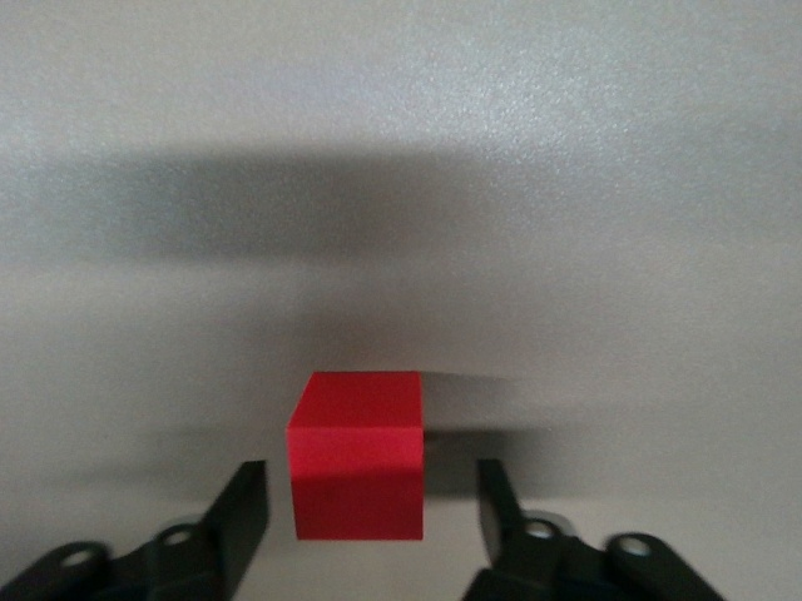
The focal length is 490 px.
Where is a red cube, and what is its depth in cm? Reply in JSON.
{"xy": [355, 431], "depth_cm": 12.4}
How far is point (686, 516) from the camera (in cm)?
16.8
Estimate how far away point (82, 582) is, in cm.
9.6
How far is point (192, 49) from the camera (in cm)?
12.8
